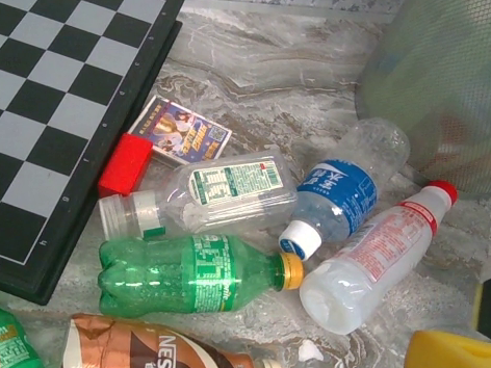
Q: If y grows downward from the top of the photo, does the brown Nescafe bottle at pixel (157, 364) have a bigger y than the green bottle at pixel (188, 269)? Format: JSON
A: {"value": "yes"}
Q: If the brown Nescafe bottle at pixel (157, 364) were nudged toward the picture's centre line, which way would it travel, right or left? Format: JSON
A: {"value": "right"}
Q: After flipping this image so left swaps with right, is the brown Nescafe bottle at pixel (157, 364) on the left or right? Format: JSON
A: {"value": "right"}
